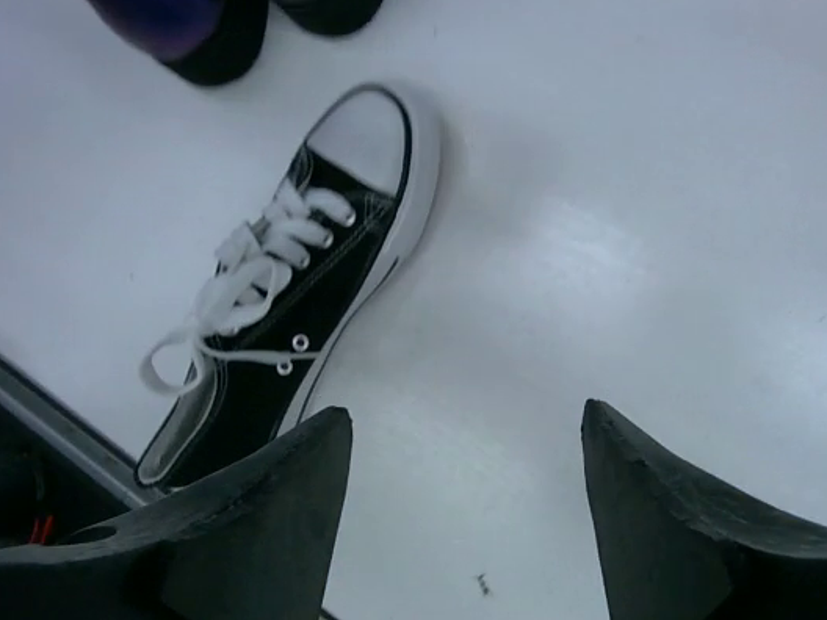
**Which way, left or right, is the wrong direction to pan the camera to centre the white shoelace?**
right

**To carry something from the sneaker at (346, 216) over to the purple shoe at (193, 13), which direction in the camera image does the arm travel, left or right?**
left

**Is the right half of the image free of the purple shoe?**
yes

